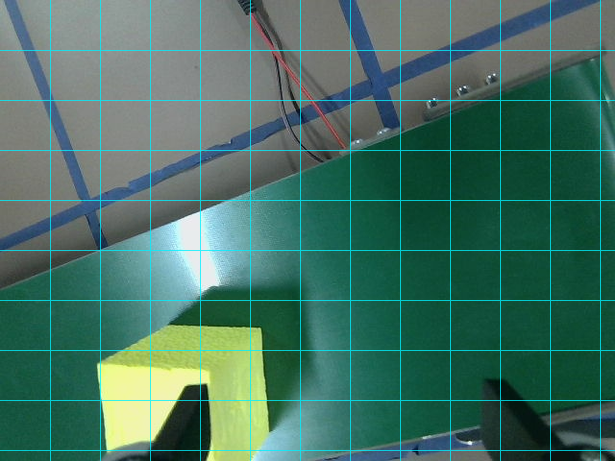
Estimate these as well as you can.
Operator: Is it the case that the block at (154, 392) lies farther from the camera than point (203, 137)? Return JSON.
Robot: {"result": false}
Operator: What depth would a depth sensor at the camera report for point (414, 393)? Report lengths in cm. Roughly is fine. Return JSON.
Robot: {"result_cm": 22}
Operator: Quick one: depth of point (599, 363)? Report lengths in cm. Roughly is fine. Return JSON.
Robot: {"result_cm": 20}
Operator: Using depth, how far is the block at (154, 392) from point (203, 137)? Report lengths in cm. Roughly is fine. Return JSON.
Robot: {"result_cm": 18}
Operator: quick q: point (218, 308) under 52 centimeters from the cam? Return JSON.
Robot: {"result": true}
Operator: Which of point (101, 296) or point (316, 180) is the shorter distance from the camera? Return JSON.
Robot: {"result": "point (316, 180)"}
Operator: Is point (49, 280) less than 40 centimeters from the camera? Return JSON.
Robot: {"result": true}
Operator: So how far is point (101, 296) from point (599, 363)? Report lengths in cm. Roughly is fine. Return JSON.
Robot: {"result_cm": 27}
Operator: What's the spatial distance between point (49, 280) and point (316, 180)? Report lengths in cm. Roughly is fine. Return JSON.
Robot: {"result_cm": 18}
